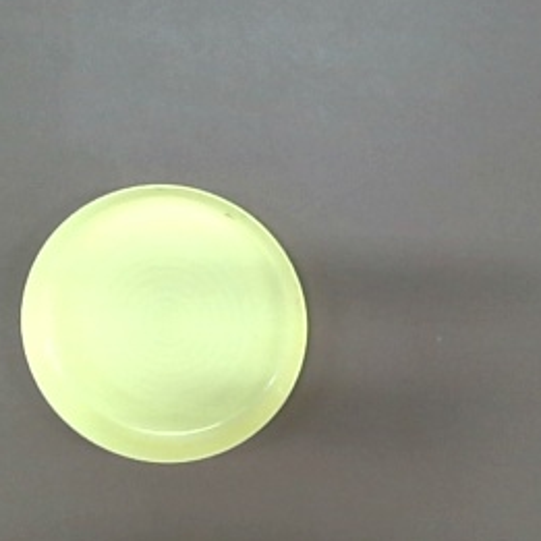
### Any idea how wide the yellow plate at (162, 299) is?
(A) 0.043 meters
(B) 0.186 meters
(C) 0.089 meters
(B)

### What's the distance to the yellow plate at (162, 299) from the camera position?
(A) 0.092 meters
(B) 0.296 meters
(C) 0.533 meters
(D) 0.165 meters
(C)

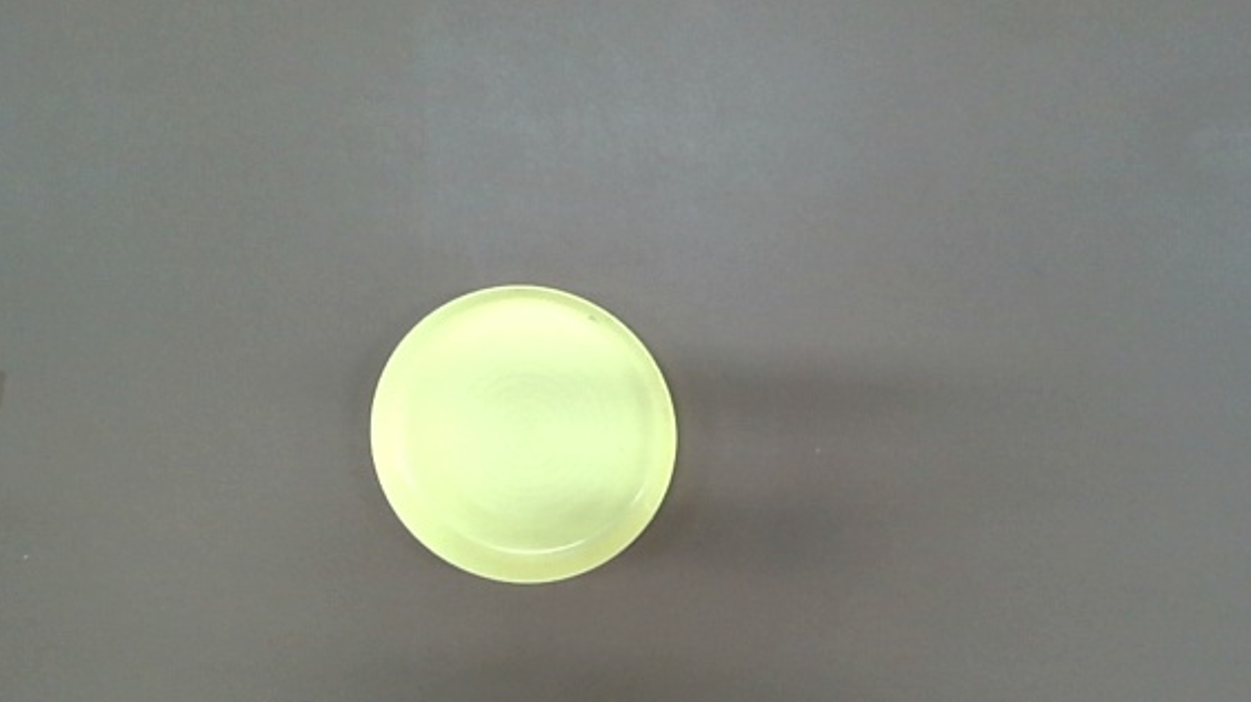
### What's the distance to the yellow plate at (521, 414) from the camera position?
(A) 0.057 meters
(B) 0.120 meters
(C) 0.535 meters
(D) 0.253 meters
(C)

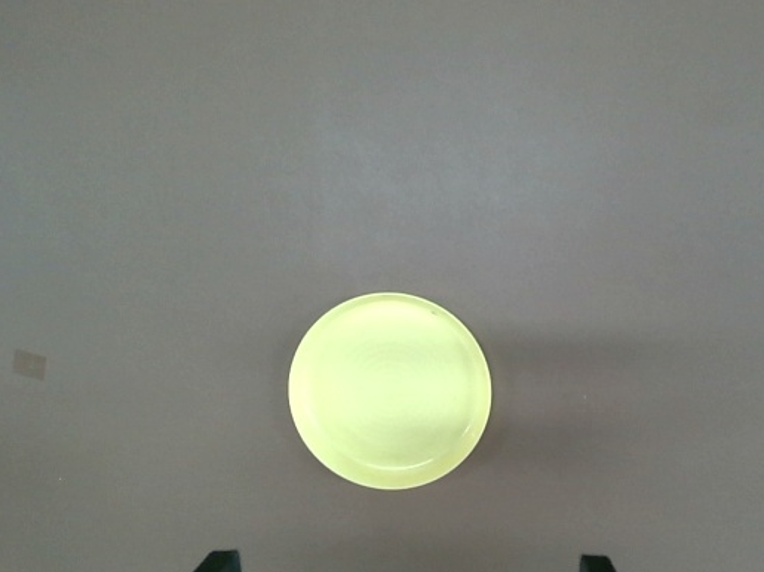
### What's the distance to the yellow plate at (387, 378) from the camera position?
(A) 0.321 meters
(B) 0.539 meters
(B)

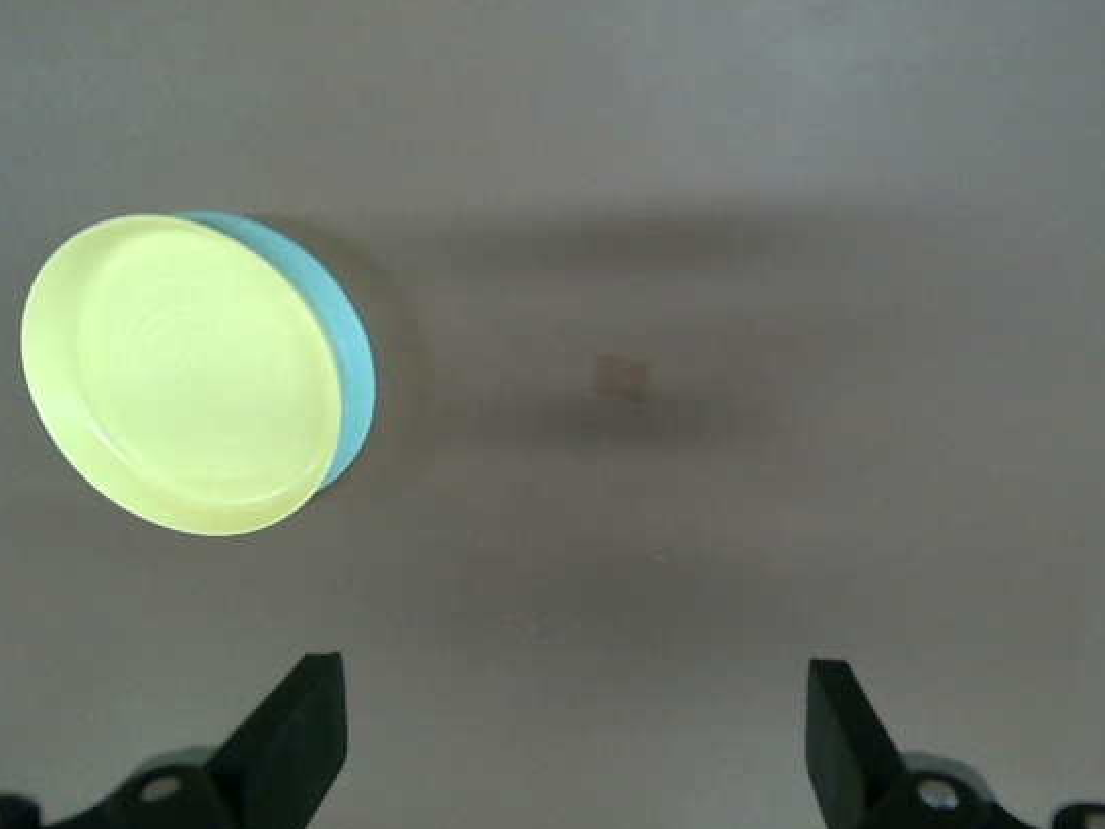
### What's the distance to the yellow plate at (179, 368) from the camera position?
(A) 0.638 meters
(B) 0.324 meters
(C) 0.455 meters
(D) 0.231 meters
(C)

